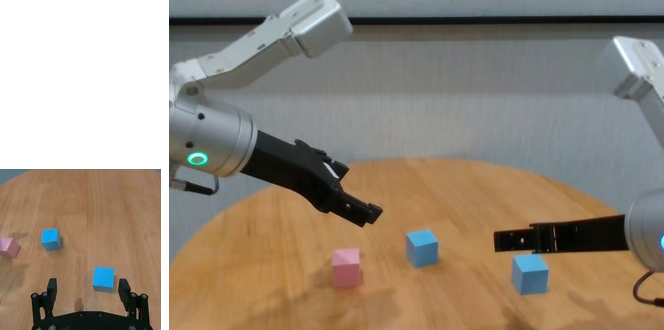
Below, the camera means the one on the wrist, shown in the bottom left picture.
Q1. narrower than 7 centimetres, the blue block located at (103,279)?
A. No
B. Yes
A1. B. Yes

Q2. How far is the blue block located at (103,279) from where the picture was taken?
A. 44.7 centimetres
B. 11.3 centimetres
C. 22.4 centimetres
D. 5.7 centimetres
A2. C. 22.4 centimetres

